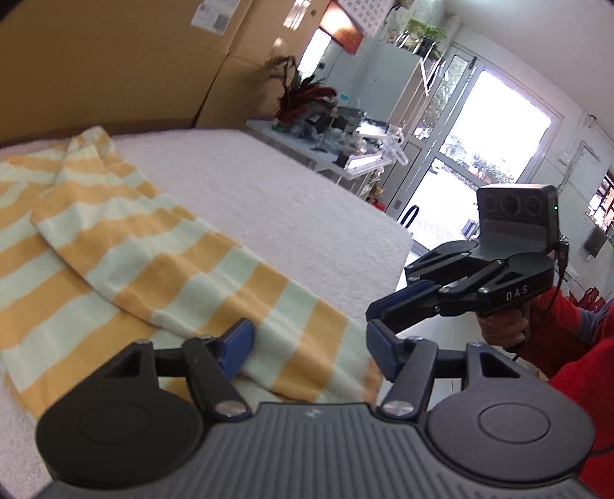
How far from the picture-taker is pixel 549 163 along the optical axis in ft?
5.502

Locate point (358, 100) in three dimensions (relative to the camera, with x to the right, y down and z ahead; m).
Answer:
(0.187, -0.671, 1.107)

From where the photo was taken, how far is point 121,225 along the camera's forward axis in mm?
172

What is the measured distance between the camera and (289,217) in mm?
335

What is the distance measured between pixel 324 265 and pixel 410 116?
1.733 metres

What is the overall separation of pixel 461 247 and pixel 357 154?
0.540 metres

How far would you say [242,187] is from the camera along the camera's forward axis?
345 millimetres

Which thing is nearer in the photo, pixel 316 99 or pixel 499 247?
pixel 499 247

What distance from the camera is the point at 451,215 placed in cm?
231.6

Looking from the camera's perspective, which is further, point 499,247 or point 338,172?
point 338,172

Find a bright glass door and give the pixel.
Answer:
(495, 130)

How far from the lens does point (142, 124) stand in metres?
0.370

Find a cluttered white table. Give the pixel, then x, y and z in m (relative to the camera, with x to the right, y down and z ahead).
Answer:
(326, 153), at (0.026, -0.243, 0.653)

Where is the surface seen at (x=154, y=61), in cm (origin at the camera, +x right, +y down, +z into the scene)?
(-23.7, -28.4, 29.8)

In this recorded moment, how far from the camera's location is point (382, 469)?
0.040m

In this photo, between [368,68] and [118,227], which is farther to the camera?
[368,68]

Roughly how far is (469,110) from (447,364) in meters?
2.476

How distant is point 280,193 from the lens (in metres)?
0.378

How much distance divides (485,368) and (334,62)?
3.449 feet

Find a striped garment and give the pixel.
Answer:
[161, 261]
